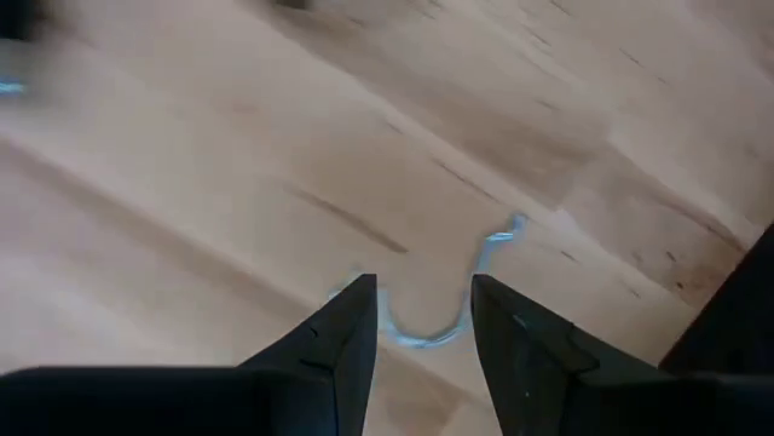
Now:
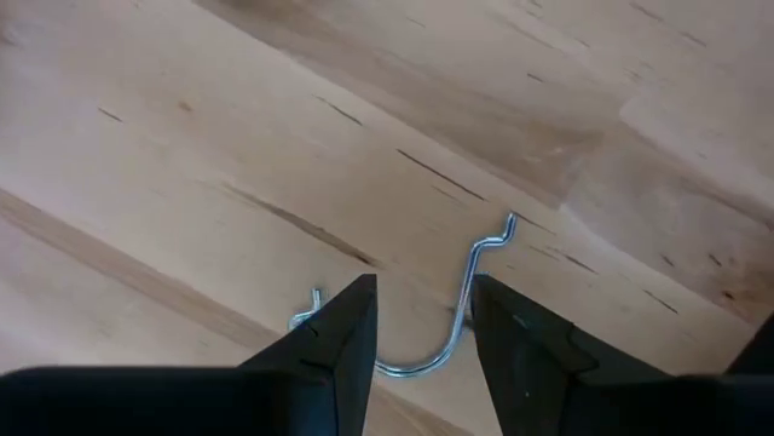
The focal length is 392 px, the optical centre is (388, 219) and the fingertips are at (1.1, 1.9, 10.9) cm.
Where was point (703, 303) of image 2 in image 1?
[660, 290]
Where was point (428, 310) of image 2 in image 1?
[445, 291]
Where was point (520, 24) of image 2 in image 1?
[534, 60]
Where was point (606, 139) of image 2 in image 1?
[596, 158]
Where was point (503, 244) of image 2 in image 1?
[510, 239]
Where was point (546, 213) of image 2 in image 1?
[546, 215]
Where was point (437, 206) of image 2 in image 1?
[459, 205]
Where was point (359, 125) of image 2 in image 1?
[401, 134]
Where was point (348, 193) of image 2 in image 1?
[387, 192]
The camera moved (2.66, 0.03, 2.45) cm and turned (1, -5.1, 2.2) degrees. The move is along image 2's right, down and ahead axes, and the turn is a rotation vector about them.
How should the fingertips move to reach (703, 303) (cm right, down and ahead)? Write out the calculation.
In image 1: (660, 290)
Lens distortion: small
Without the rotation = (660, 290) rotated by (-1, 5.1, -2.2) degrees = (719, 290)
Parallax in x = 719 - 703 = 16 px
Pixels from centre = 719 - 388 = 331 px
Depth = (focal length × move right - pixels from centre × move ahead) / parallax = (392 × 2.66 - 331 × 2.45) / 16 = (1042.72 - 810.95) / 16 = 231.77 / 16 = 14.5 cm
Right of the camera = (x - centre x) × depth / focal length = (703 - 388) × 14.5 / 392 = 11.7 cm
Down from the camera = (y - centre y) × depth / focal length = (303 - 219) × 14.5 / 392 = 3.1 cm
Offset = (right, down, depth) - fingertips = (11.7, 3.1, 14.5) - (1.1, 1.9, 10.9) = (10.6, 1.2, 3.6) cm
Between the fingers? no
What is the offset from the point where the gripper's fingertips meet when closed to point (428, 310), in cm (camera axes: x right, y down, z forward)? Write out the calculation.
In image 1: (445, 291)
Lens distortion: small
Without the rotation = (445, 291) rotated by (-1, 5.1, -2.2) degrees = (484, 296)
Parallax in x = 484 - 428 = 56 px
Pixels from centre = 484 - 388 = 96 px
Depth = (focal length × move right - pixels from centre × move ahead) / parallax = (392 × 2.66 - 96 × 2.45) / 56 = (1042.72 - 235.2) / 56 = 807.52 / 56 = 14.4 cm
Right of the camera = (x - centre x) × depth / focal length = (428 - 388) × 14.4 / 392 = 1.5 cm
Down from the camera = (y - centre y) × depth / focal length = (310 - 219) × 14.4 / 392 = 3.3 cm
Offset = (right, down, depth) - fingertips = (1.5, 3.3, 14.4) - (1.1, 1.9, 10.9) = (0.4, 1.4, 3.5) cm
Between the fingers? no
